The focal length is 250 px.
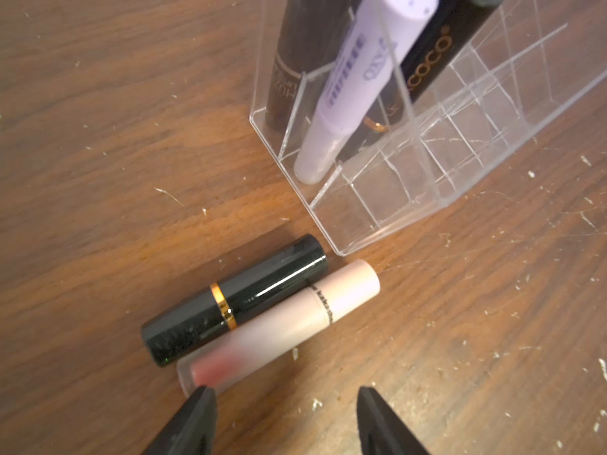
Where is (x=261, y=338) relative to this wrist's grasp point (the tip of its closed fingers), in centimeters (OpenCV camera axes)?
(-1.0, -1.5, 0.9)

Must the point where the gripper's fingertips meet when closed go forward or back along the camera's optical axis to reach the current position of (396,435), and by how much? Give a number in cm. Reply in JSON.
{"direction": "back", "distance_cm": 2.5}

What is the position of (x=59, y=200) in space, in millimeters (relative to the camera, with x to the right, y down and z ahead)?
(-112, -12, 110)

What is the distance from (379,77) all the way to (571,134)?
9.45 inches

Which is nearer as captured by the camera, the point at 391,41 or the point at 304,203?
the point at 391,41

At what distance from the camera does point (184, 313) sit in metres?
0.096

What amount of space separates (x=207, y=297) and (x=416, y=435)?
120mm

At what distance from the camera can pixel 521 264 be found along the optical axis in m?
0.175

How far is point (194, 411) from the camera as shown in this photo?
0.071 meters

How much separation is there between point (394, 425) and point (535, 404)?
0.141 meters

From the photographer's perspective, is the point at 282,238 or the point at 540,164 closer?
the point at 282,238

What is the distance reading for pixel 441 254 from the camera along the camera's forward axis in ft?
0.520

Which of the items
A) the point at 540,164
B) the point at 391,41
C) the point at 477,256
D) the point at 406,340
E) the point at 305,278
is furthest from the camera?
the point at 540,164

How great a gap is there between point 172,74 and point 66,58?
5.1cm

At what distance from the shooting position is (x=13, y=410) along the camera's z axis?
3.30 inches

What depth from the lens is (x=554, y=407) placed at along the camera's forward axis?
0.154 meters

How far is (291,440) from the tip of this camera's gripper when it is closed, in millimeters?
35

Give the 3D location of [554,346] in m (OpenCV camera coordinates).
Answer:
(0.154, 0.069, 0.166)

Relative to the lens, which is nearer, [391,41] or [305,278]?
[391,41]

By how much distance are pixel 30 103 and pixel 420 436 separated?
0.245m

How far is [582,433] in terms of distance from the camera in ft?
0.509

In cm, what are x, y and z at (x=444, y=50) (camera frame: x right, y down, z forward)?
(4.3, -5.1, 8.8)

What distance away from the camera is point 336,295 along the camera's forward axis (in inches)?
4.44

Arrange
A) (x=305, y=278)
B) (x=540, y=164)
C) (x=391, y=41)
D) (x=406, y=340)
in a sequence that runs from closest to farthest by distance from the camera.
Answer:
(x=391, y=41) → (x=305, y=278) → (x=406, y=340) → (x=540, y=164)

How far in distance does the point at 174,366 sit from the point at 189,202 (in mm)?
72

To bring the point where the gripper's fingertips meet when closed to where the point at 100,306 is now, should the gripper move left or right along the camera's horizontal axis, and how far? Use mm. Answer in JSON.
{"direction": "left", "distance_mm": 81}

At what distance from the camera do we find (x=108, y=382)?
0.095 metres
